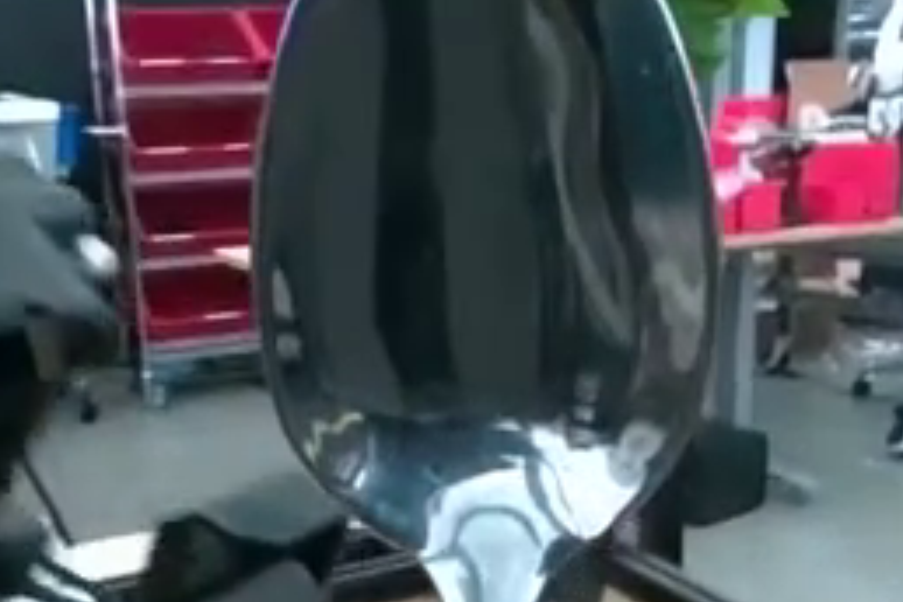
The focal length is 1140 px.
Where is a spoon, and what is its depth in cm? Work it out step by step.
Location: (481, 201)
Edge pixels: (255, 251), (717, 279)
Apparent span = √((717 - 255)² + (279 - 251)²) = 463 px
Real span ≈ 4.6 cm
Distance = focal length · real span / apparent span = 1140 · 4.6 / 463 = 11.3 cm
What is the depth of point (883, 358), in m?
3.941
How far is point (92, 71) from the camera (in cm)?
391.7
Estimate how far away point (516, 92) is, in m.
0.108
